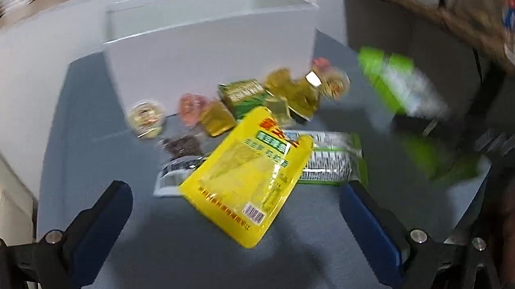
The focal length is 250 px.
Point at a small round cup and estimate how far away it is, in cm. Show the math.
Pixel: (146, 117)
Endpoints: (131, 128), (164, 111)
Span in the image = √((164 - 131)² + (128 - 111)²) = 37 px
Real span ≈ 4.4 cm
Depth = focal length · real span / span in the image = 250 · 4.4 / 37 = 29.7 cm
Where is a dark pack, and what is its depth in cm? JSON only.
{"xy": [179, 154], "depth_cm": 25.9}
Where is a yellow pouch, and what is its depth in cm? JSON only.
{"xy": [246, 178], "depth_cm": 21.6}
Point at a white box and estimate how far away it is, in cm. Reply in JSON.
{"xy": [210, 48], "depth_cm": 29.0}
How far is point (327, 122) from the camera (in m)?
0.315
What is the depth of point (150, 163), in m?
0.263
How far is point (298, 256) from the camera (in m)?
0.185
